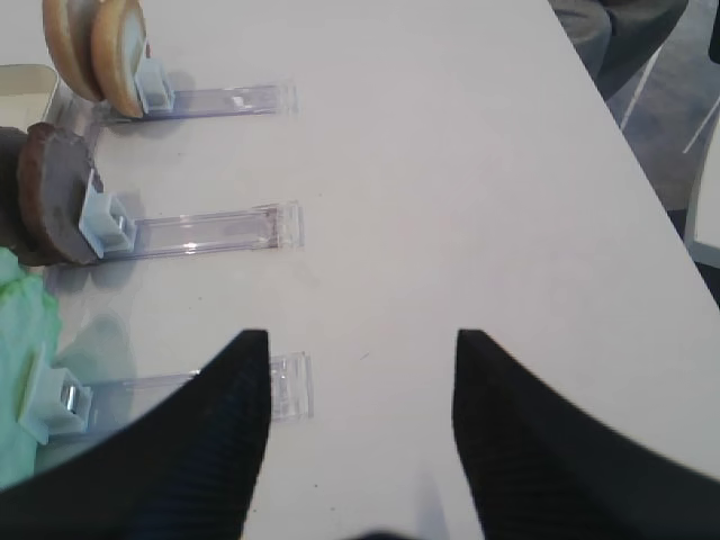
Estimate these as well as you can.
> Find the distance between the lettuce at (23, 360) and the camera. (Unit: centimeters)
28.3 centimeters.
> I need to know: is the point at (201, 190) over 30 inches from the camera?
No.
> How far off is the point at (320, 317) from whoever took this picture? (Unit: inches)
14.2 inches.
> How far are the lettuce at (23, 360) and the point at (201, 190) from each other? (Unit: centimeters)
18.5 centimeters.
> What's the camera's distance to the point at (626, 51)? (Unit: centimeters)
114.1 centimeters.
